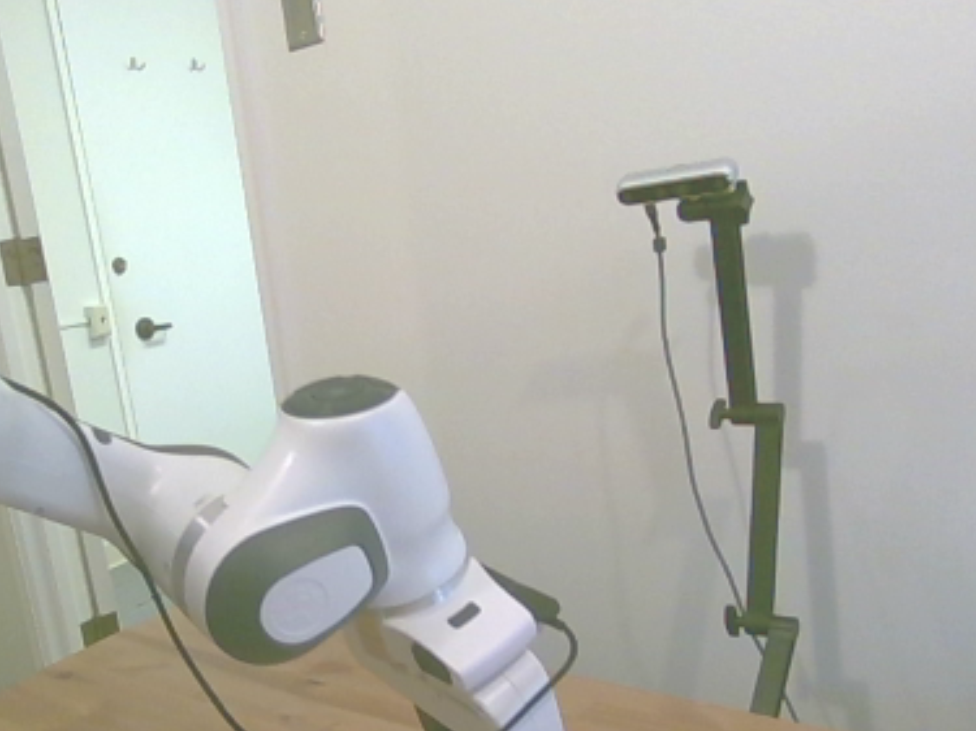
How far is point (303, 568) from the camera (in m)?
0.550
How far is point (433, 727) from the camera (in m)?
0.736
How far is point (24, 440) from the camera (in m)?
0.567
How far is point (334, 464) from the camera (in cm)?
56.6
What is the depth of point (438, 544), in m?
0.614
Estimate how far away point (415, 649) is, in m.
0.615
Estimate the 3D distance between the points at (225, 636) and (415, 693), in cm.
19.9
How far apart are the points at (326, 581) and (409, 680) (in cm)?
17.3
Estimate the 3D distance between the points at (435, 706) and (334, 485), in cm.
20.1
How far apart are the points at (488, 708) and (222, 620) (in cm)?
16.8
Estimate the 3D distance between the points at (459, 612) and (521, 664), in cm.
4.8
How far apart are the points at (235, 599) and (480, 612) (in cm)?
15.7
